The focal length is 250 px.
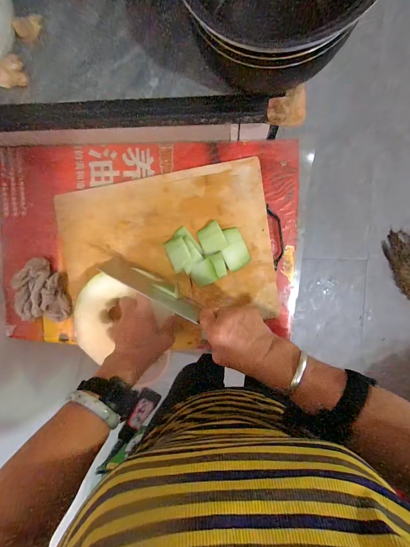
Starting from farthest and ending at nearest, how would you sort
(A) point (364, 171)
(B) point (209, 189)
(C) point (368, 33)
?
1. (A) point (364, 171)
2. (C) point (368, 33)
3. (B) point (209, 189)

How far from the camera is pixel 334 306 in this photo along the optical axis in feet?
3.762

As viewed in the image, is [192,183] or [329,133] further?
[329,133]

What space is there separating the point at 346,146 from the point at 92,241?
1.067 metres

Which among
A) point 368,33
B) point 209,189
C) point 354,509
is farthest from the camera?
point 368,33

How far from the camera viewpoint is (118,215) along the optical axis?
48.7 centimetres

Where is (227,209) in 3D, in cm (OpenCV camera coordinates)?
(4.2, -11.9, 47.3)

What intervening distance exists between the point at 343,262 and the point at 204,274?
90.1cm

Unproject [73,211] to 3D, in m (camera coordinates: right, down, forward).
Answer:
(-0.251, -0.118, 0.486)

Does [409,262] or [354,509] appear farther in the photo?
[409,262]

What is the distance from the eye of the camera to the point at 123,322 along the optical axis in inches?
16.34

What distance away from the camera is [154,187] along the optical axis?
483 mm

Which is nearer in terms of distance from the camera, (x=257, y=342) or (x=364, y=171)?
(x=257, y=342)

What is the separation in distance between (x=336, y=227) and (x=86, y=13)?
1085 mm

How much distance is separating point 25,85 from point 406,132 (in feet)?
3.979

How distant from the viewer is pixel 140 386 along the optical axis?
93.0 centimetres

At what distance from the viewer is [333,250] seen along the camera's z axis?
1.125m

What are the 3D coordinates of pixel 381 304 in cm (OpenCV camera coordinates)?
(77.6, 13.7, 111.9)

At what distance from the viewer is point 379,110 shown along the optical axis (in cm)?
98.3

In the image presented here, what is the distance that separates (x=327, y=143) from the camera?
1.026m

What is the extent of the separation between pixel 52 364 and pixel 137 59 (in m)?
0.730

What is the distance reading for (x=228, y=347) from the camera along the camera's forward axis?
338 millimetres

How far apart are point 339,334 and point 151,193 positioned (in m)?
1.050
